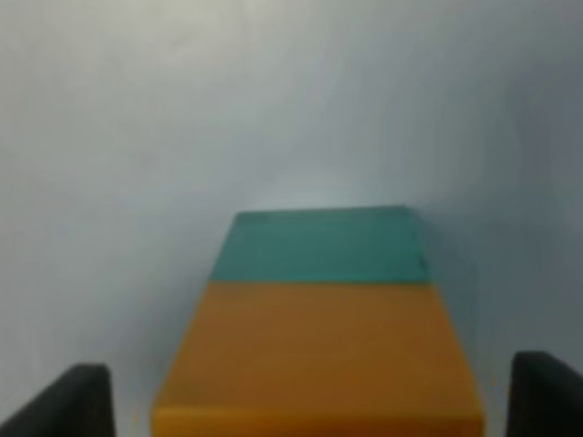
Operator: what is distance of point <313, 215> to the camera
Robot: Approximately 15.0 centimeters
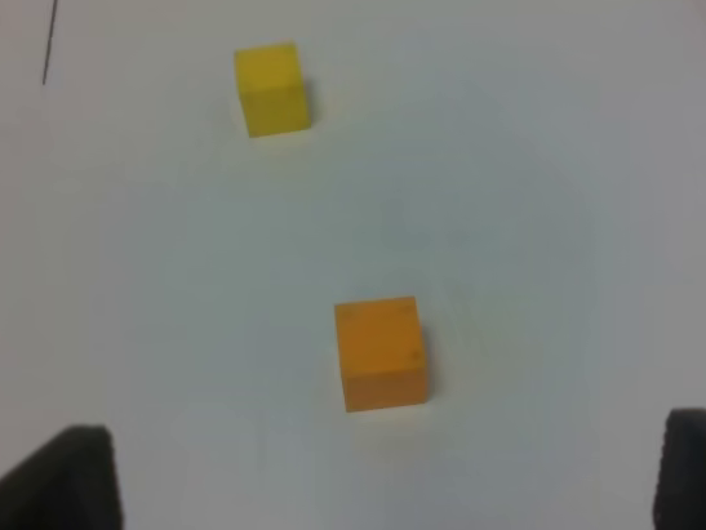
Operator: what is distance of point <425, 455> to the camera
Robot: Approximately 36.6 centimeters
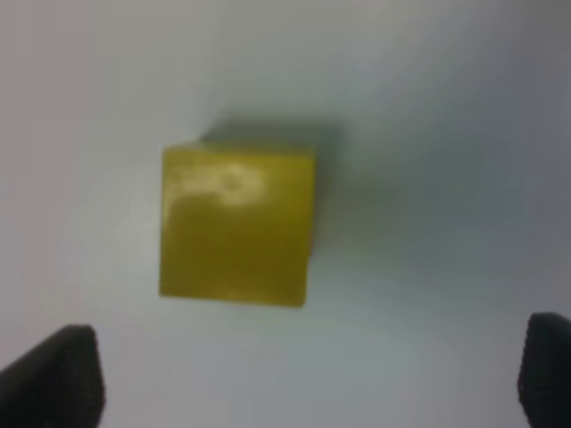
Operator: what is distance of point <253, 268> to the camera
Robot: Approximately 13.9 centimeters
